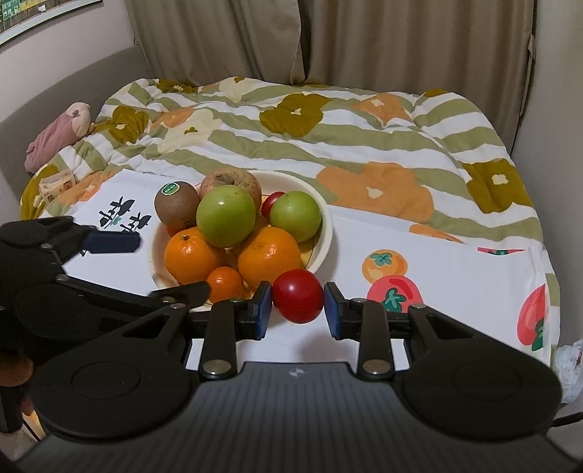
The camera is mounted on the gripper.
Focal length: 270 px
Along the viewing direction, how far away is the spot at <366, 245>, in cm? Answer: 29.2
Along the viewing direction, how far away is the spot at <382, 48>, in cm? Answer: 98.0
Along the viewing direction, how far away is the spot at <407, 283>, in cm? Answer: 25.3
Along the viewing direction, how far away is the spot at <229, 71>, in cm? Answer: 127.7
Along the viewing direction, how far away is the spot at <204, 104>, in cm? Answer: 104.7
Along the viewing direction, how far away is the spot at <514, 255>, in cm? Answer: 24.1
